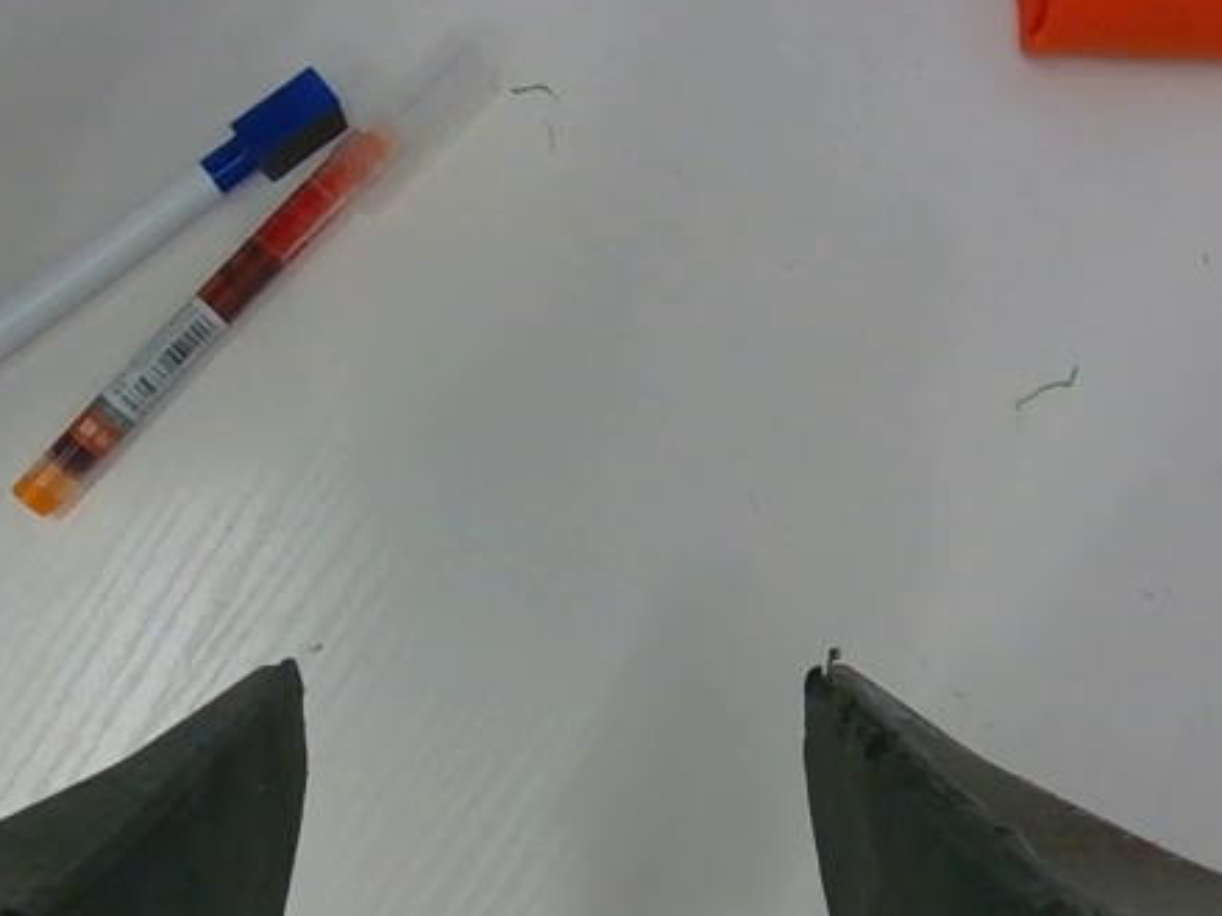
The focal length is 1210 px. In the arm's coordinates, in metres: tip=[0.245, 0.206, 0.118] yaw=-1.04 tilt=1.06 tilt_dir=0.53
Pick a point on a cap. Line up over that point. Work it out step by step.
Cap: at (296, 123)
Where the gripper would land: (555, 721)
Error right in the picture ≈ -0.057 m
Error up in the picture ≈ 0.130 m
Picture right, in the arm's axes = (cos(yaw), sin(yaw)) = (cos(-1.04), sin(-1.04)) = (0.506, -0.862)
Picture up, in the arm's axes = (-sin(yaw), cos(yaw)) = (0.862, 0.506)
Move = error right · picture right + error up · picture up = -0.057 · (0.506, -0.862) + 0.130 · (0.862, 0.506) = (0.083, 0.115) m
Goal = tip + move = (0.245, 0.206) + (0.083, 0.115) = (0.328, 0.321) m
Length of the move = √(0.083² + 0.115²) = 0.142 m
Already lined up (within 0.02 m)? 0.142 ≥ 0.02, so no
